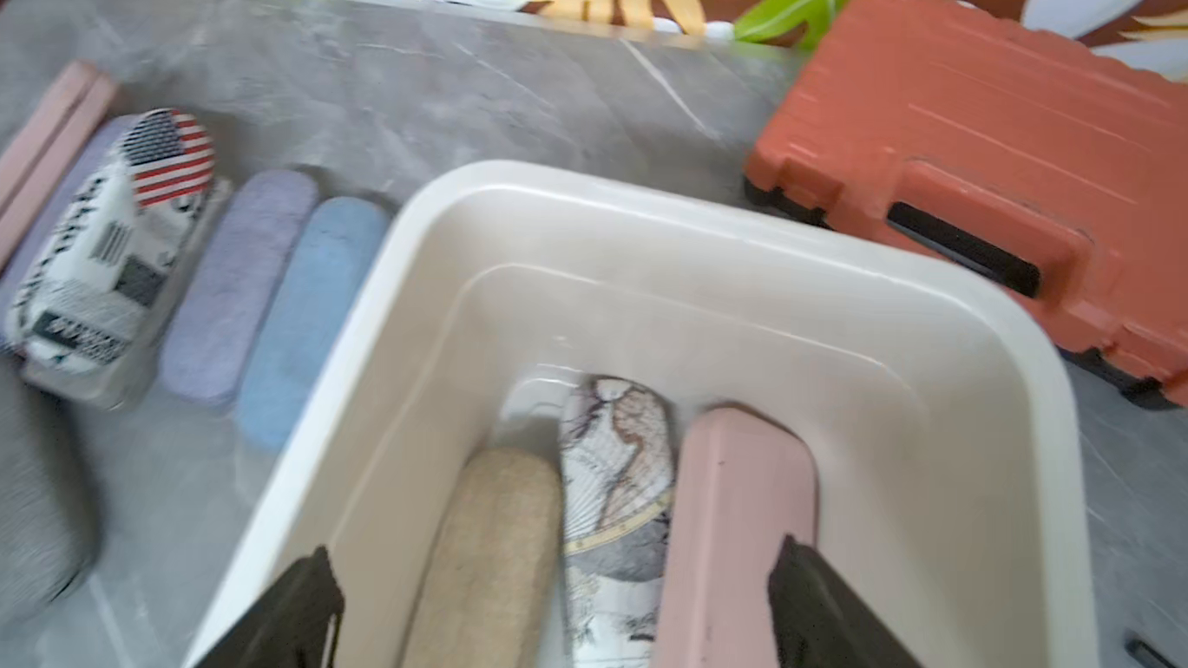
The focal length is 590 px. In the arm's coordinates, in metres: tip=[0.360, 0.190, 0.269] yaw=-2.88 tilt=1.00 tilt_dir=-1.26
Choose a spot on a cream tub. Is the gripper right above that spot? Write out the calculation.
Cream tub: pixel (694, 239)
Where the gripper would land: (571, 618)
Gap right in the image ≈ 0.052 m
Gap up in the image ≈ 0.112 m
Image right, in the arm's axes = (cos(yaw), sin(yaw)) = (cos(-2.88), sin(-2.88)) = (-0.966, -0.259)
Image up, in the arm's axes = (-sin(yaw), cos(yaw)) = (0.259, -0.966)
Move = gap right · image right + gap up · image up = 0.052 · (-0.966, -0.259) + 0.112 · (0.259, -0.966) = (-0.021, -0.122) m
New position = tip + move = (0.360, 0.190) + (-0.021, -0.122) = (0.339, 0.068) m
Length of the move = √((-0.021)² + (-0.122)²) = 0.124 m
Lined up (within 0.02 m)? 0.124 ≥ 0.02, so no
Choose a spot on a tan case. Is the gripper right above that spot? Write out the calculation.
Tan case: pixel (484, 595)
Where the gripper would land: (571, 618)
Gap right in the image ≈ -0.040 m
Gap up in the image ≈ 0.009 m
Image right, in the arm's axes = (cos(yaw), sin(yaw)) = (cos(-2.88), sin(-2.88)) = (-0.966, -0.259)
Image up, in the arm's axes = (-sin(yaw), cos(yaw)) = (0.259, -0.966)
Move = gap right · image right + gap up · image up = -0.040 · (-0.966, -0.259) + 0.009 · (0.259, -0.966) = (0.041, 0.002) m
New position = tip + move = (0.360, 0.190) + (0.041, 0.002) = (0.401, 0.192) m
Length of the move = √(0.041² + 0.002²) = 0.041 m
Lined up (within 0.02 m)? 0.041 ≥ 0.02, so no
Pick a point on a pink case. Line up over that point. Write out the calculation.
Pink case: pixel (726, 549)
Where the gripper would land: (571, 618)
Gap right in the image ≈ 0.073 m
Gap up in the image ≈ 0.027 m
Image right, in the arm's axes = (cos(yaw), sin(yaw)) = (cos(-2.88), sin(-2.88)) = (-0.966, -0.259)
Image up, in the arm's axes = (-sin(yaw), cos(yaw)) = (0.259, -0.966)
Move = gap right · image right + gap up · image up = 0.073 · (-0.966, -0.259) + 0.027 · (0.259, -0.966) = (-0.064, -0.045) m
New position = tip + move = (0.360, 0.190) + (-0.064, -0.045) = (0.296, 0.145) m
Length of the move = √((-0.064)² + (-0.045)²) = 0.078 m
Lined up before the move (within 0.02 m)? 0.078 ≥ 0.02, so no
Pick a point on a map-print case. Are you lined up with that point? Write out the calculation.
Map-print case: pixel (613, 503)
Where the gripper would land: (571, 618)
Gap right in the image ≈ 0.023 m
Gap up in the image ≈ 0.048 m
Image right, in the arm's axes = (cos(yaw), sin(yaw)) = (cos(-2.88), sin(-2.88)) = (-0.966, -0.259)
Image up, in the arm's axes = (-sin(yaw), cos(yaw)) = (0.259, -0.966)
Move = gap right · image right + gap up · image up = 0.023 · (-0.966, -0.259) + 0.048 · (0.259, -0.966) = (-0.010, -0.052) m
New position = tip + move = (0.360, 0.190) + (-0.010, -0.052) = (0.350, 0.138) m
Length of the move = √((-0.010)² + (-0.052)²) = 0.053 m
Lined up (within 0.02 m)? 0.053 ≥ 0.02, so no
